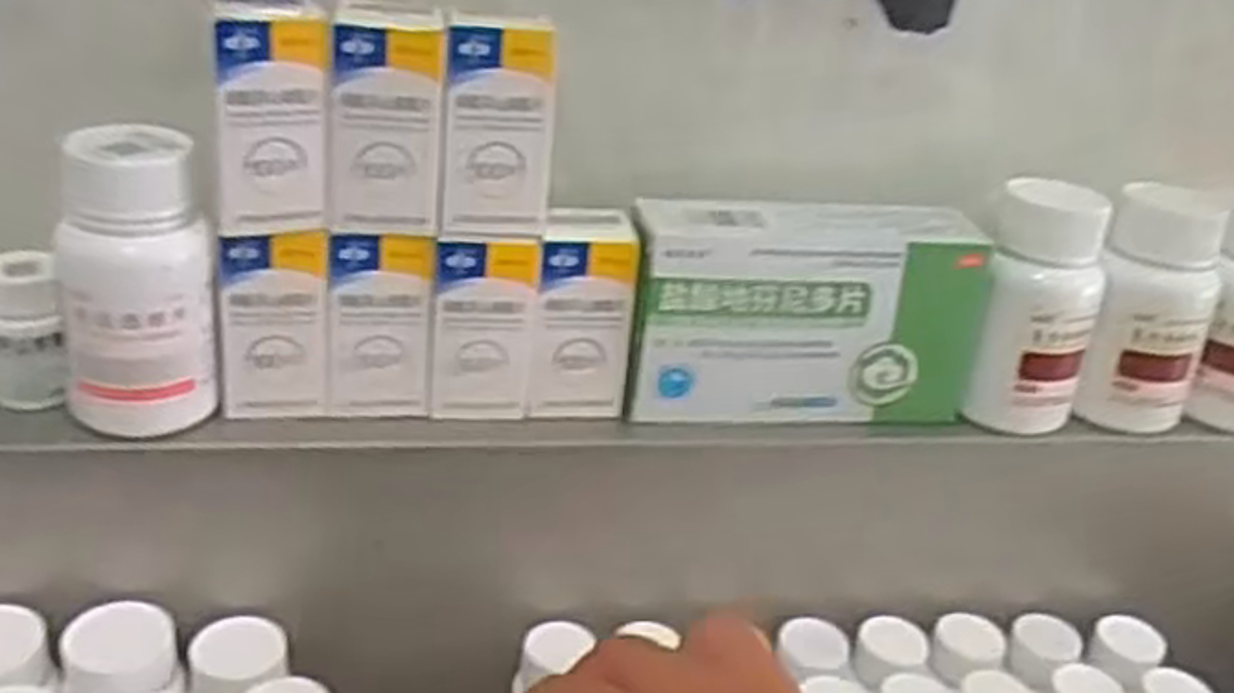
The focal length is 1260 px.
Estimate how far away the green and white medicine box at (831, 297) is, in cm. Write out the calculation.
Opposite edges: (639, 311), (984, 311)
True size ≈ 12.1 cm
Apparent size = 984 − 639 = 345 px
Distance from the camera = focal length × true size ÷ apparent size = 1260 × 12.1 ÷ 345 = 44.2 cm
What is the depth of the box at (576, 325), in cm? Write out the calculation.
Opposite edges: (595, 209), (576, 418)
True size ≈ 7.1 cm
Apparent size = √((595 − 576)² + (418 − 209)²) = 210 px
Distance from the camera = focal length × true size ÷ apparent size = 1260 × 7.1 ÷ 210 = 42.6 cm
